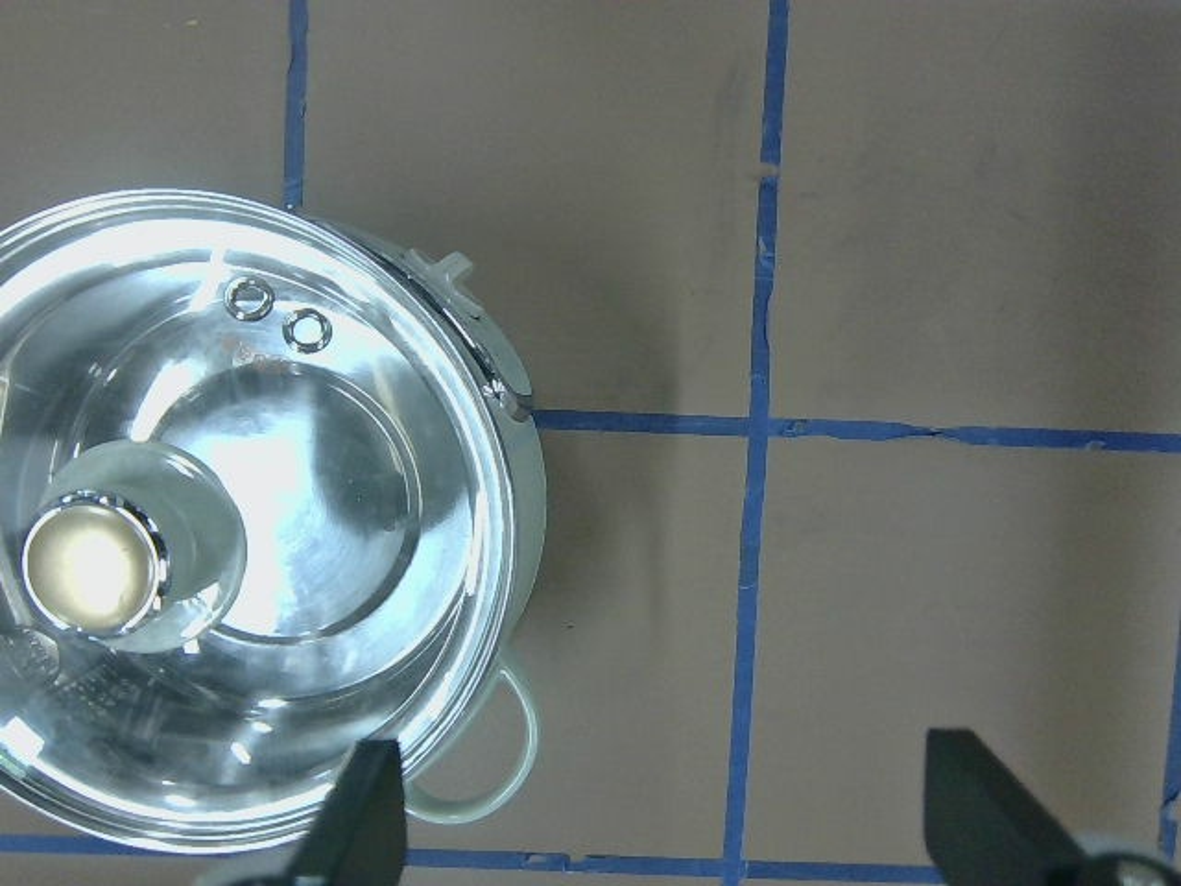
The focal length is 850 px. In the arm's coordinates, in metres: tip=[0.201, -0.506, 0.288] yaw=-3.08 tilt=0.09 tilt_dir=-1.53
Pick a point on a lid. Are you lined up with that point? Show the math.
Lid: pixel (214, 327)
Spot straight below the gripper: (619, 553)
Error right in the picture ≈ -0.176 m
Error up in the picture ≈ 0.111 m
Picture right, in the arm's axes = (cos(yaw), sin(yaw)) = (cos(-3.08), sin(-3.08)) = (-0.998, -0.062)
Picture up, in the arm's axes = (-sin(yaw), cos(yaw)) = (0.062, -0.998)
Move = error right × picture right + error up × picture up = -0.176 × (-0.998, -0.062) + 0.111 × (0.062, -0.998) = (0.183, -0.100) m
Goal = tip + move = (0.201, -0.506) + (0.183, -0.100) = (0.384, -0.606) m
Length of the move = √(0.183² + (-0.100)²) = 0.209 m
Lined up (within 0.02 m)? 0.209 ≥ 0.02, so no
